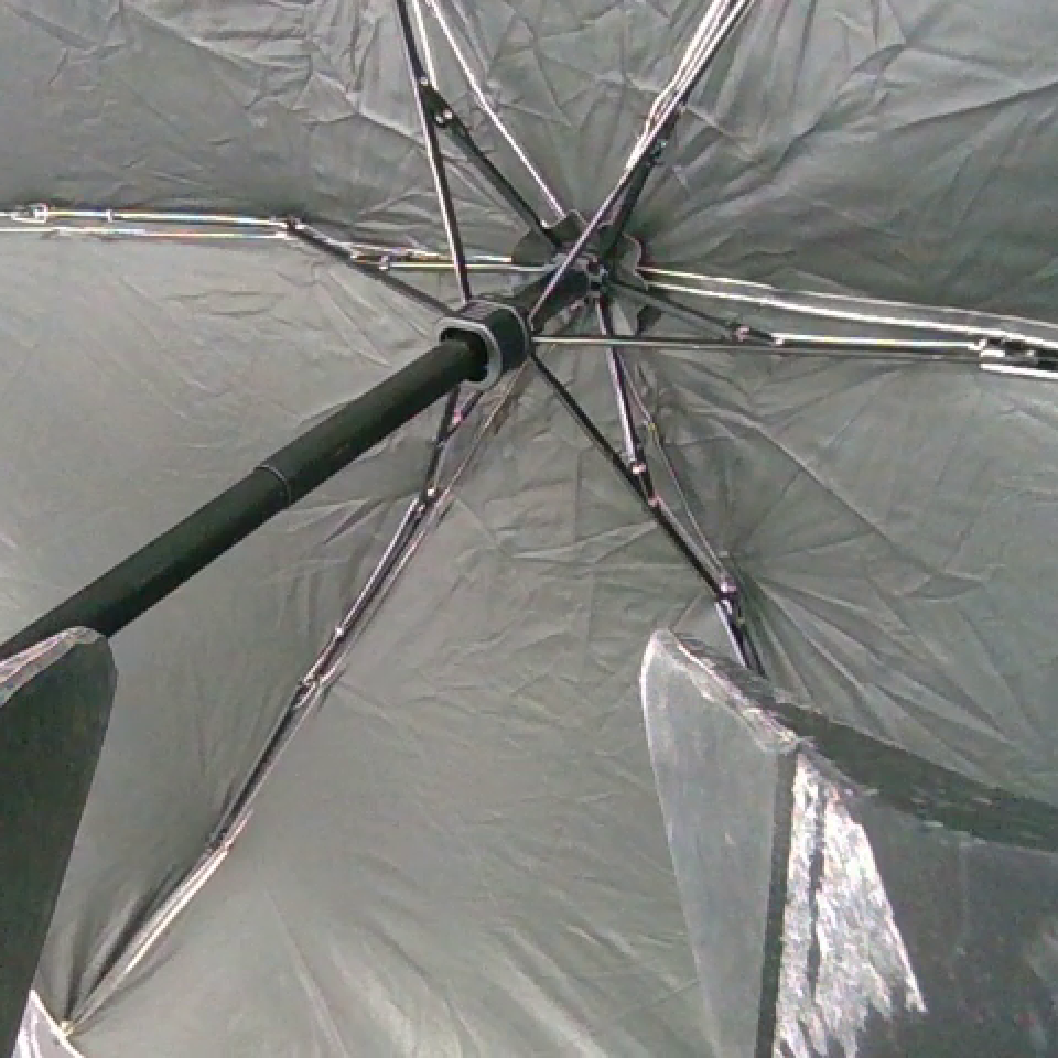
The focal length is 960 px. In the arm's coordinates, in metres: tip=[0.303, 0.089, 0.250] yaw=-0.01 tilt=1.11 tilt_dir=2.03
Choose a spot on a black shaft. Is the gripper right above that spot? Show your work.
Black shaft: at (128, 589)
Where the gripper would land: (790, 619)
Gap right in the picture ≈ -0.044 m
Gap up in the picture ≈ 0.011 m
Picture right, in the arm's axes = (cos(yaw), sin(yaw)) = (cos(-0.01), sin(-0.01)) = (1.000, -0.010)
Picture up, in the arm's axes = (-sin(yaw), cos(yaw)) = (0.010, 1.000)
Move = gap right × picture right + gap up × picture up = -0.044 × (1.000, -0.010) + 0.011 × (0.010, 1.000) = (-0.044, 0.011) m
New position = tip + move = (0.303, 0.089) + (-0.044, 0.011) = (0.259, 0.100) m
Length of the move = √((-0.044)² + 0.011²) = 0.045 m
Lined up (within 0.02 m)? 0.045 ≥ 0.02, so no
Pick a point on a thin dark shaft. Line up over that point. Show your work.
Thin dark shaft: at (415, 65)
Where the gripper would land: (790, 619)
Gap right in the picture ≈ -0.068 m
Gap up in the picture ≈ 0.157 m
Picture right, in the arm's axes = (cos(yaw), sin(yaw)) = (cos(-0.01), sin(-0.01)) = (1.000, -0.010)
Picture up, in the arm's axes = (-sin(yaw), cos(yaw)) = (0.010, 1.000)
Move = gap right × picture right + gap up × picture up = -0.068 × (1.000, -0.010) + 0.157 × (0.010, 1.000) = (-0.066, 0.158) m
New position = tip + move = (0.303, 0.089) + (-0.066, 0.158) = (0.237, 0.247) m
Length of the move = √((-0.066)² + 0.158²) = 0.171 m
Already lined up (within 0.02 m)? 0.171 ≥ 0.02, so no
